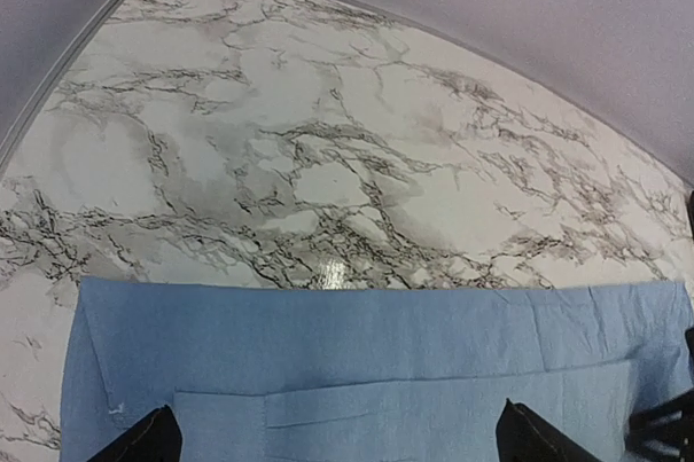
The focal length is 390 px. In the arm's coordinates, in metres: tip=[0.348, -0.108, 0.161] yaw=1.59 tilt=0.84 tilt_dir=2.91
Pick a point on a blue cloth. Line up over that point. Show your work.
Blue cloth: pixel (306, 394)
Where the gripper would land: (278, 401)
Error right in the picture ≈ 0.018 m
Error up in the picture ≈ 0.005 m
Picture right, in the arm's axes = (cos(yaw), sin(yaw)) = (cos(1.59), sin(1.59)) = (-0.019, 1.000)
Picture up, in the arm's axes = (-sin(yaw), cos(yaw)) = (-1.000, -0.019)
Move = error right × picture right + error up × picture up = 0.018 × (-0.019, 1.000) + 0.005 × (-1.000, -0.019) = (-0.005, 0.018) m
Target = tip + move = (0.348, -0.108) + (-0.005, 0.018) = (0.343, -0.090) m
Length of the move = √((-0.005)² + 0.018²) = 0.019 m
Already lined up (within 0.02 m)? 0.019 < 0.02, so yes
